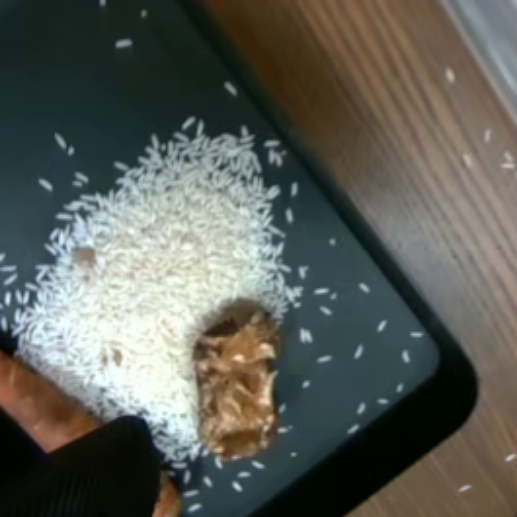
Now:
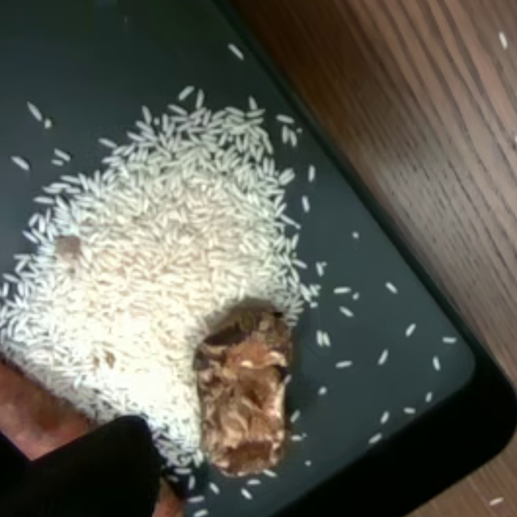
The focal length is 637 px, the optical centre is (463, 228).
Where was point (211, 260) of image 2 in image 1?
[209, 264]
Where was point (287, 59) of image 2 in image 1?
[273, 94]
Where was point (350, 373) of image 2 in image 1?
[330, 367]
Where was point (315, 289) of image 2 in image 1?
[298, 291]
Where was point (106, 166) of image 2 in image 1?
[119, 186]
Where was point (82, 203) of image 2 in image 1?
[98, 218]
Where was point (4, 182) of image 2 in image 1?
[30, 202]
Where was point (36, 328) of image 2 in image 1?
[51, 332]
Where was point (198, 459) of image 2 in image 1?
[193, 453]
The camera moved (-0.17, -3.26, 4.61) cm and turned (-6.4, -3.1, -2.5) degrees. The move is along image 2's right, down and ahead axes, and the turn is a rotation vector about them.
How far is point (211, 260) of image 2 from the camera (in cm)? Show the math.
In image 1: (209, 264)
Lens distortion: small
With the camera's turn undone = (209, 264) rotated by (6.4, 3.1, 2.5) degrees = (248, 183)
Shift in y = 183 - 260 = -77 px
Pixels from centre = 183 - 228 = -45 px
Depth = (focal length · move down - pixels from centre · move ahead) / shift = (637 · (-3.26) - (-45) · 4.61) / (-77) = (-2076.62 - (-207.45)) / (-77) = -1869.17 / (-77) = 24.3 cm
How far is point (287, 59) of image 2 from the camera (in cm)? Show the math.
In image 1: (273, 94)
Lens distortion: small
With the camera's turn undone = (273, 94) rotated by (6.4, 3.1, 2.5) degrees = (312, 12)
Shift in y = 12 - 59 = -47 px
Pixels from centre = 12 - 228 = -216 px
Depth = (focal length · move down - pixels from centre · move ahead) / shift = (637 · (-3.26) - (-216) · 4.61) / (-47) = (-2076.62 - (-995.76)) / (-47) = -1080.86 / (-47) = 23.0 cm
